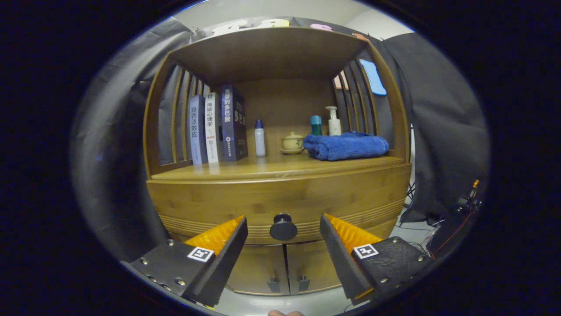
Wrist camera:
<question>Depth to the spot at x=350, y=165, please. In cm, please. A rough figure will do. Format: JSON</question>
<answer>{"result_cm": 22}</answer>
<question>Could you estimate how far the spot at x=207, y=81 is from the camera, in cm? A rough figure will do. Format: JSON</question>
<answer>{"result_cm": 43}</answer>
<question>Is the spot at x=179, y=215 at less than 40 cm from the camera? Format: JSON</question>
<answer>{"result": true}</answer>
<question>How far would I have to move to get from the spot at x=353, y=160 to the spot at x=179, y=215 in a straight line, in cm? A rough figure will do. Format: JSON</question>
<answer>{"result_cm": 36}</answer>
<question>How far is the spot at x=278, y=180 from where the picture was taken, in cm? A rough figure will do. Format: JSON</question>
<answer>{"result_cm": 20}</answer>
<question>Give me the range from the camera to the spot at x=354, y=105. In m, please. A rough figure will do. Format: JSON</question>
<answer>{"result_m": 0.39}</answer>
